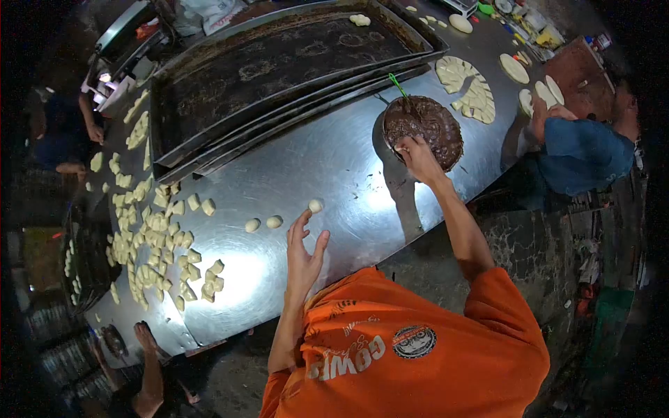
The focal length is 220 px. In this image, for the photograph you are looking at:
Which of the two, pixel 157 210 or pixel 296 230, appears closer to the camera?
pixel 296 230

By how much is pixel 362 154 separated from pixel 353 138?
5.4 cm

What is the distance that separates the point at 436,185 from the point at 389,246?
214 mm

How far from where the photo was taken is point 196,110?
1.412 ft

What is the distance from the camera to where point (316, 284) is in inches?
21.30

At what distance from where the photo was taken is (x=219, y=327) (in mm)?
530

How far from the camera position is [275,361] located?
0.350 metres

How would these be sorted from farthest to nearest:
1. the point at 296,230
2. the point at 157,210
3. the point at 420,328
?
the point at 157,210
the point at 296,230
the point at 420,328

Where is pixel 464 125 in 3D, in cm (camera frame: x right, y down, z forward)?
(43.3, -29.8, 58.3)

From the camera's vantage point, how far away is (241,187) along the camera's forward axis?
0.557 metres

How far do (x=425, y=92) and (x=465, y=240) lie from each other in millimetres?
504

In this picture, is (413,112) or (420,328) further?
(413,112)

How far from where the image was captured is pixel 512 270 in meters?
1.393

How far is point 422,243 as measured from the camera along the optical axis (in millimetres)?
1309

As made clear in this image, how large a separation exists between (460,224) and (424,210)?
0.180 meters

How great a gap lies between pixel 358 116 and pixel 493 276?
53.0 centimetres

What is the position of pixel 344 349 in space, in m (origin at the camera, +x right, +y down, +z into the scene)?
(0.013, 0.198, 0.269)

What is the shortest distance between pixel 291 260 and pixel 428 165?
352 mm

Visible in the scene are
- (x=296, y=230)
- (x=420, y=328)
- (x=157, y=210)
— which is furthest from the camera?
(x=157, y=210)

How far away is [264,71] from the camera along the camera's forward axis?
46.9 cm

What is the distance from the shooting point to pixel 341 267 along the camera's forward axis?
21.75 inches

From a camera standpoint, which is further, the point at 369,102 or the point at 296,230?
the point at 369,102

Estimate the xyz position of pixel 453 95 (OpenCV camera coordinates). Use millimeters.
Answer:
(417, -419, 590)
